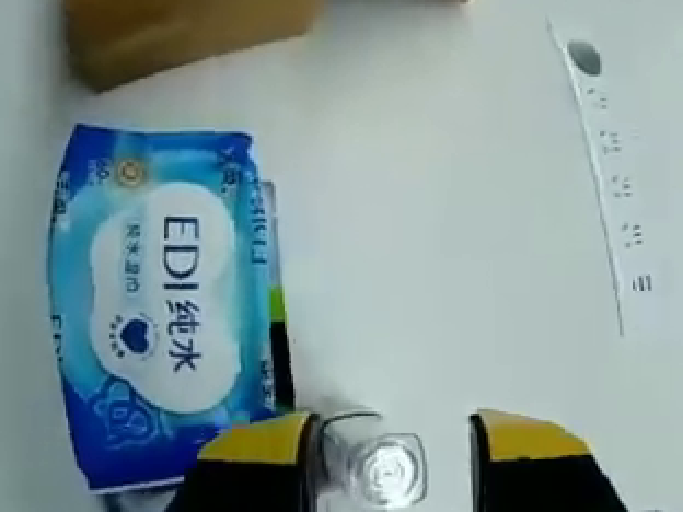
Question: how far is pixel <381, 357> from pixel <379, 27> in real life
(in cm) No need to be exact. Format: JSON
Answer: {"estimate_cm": 23}

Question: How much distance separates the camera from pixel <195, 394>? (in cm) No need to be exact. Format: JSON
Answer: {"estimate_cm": 21}

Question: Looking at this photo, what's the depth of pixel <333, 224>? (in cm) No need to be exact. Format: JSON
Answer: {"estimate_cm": 28}

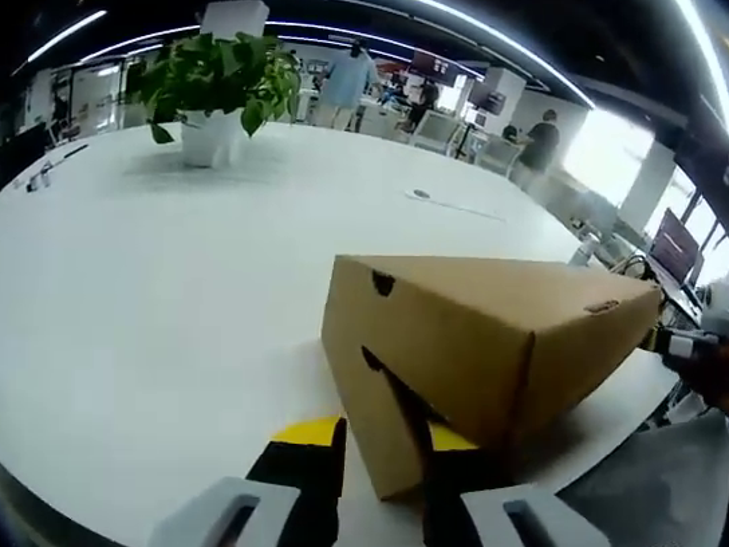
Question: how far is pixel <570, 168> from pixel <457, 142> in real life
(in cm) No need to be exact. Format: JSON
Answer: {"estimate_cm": 224}

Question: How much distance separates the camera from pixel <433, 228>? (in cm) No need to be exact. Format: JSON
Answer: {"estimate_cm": 49}

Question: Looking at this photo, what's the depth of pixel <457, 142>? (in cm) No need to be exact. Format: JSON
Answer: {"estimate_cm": 337}

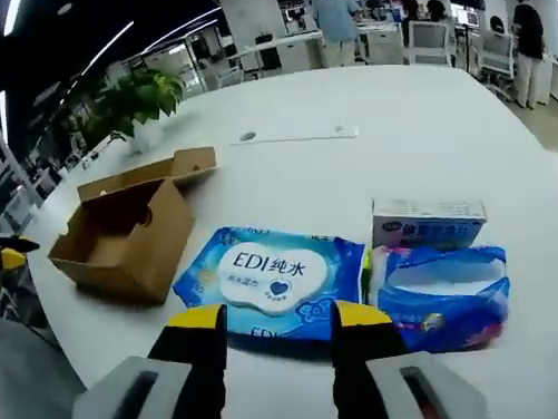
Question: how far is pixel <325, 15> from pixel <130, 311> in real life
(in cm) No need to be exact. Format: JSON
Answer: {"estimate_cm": 274}

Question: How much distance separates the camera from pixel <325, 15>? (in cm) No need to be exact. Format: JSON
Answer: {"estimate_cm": 179}

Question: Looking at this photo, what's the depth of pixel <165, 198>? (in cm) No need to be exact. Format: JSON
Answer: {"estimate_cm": 30}

